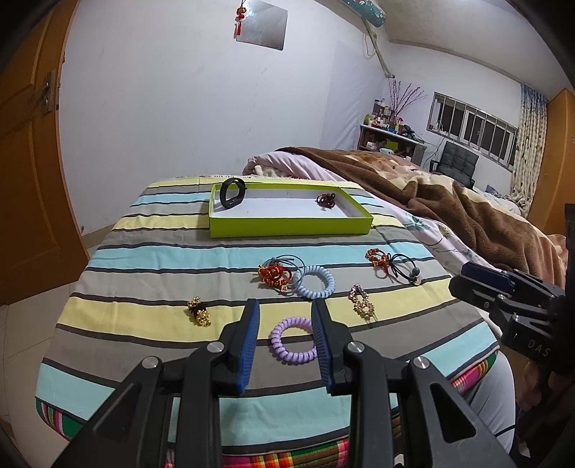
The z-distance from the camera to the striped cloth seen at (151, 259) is 263 millimeters.
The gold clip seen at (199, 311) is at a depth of 203 millimeters.
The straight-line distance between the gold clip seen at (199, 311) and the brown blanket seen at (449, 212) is 791 millimeters.
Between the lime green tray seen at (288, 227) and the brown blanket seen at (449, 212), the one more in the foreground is the lime green tray.
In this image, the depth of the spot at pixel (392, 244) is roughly 364 millimeters.
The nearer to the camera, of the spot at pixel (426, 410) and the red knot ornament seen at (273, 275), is the spot at pixel (426, 410).
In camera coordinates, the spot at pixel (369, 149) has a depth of 2253 millimeters.
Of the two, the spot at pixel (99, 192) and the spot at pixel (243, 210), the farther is the spot at pixel (99, 192).
